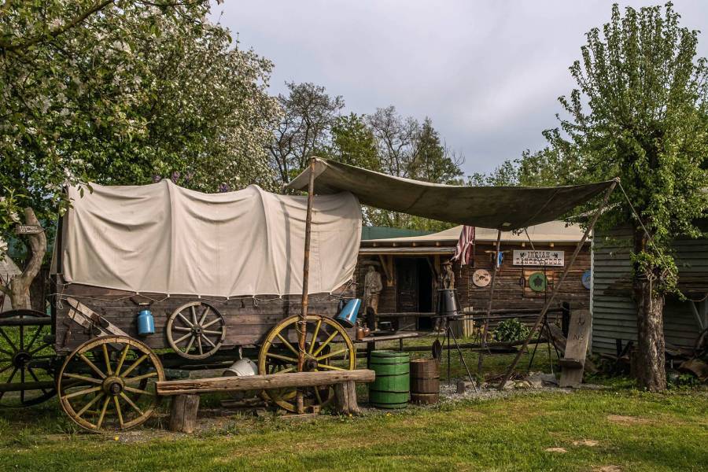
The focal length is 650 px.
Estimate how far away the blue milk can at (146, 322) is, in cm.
713.3
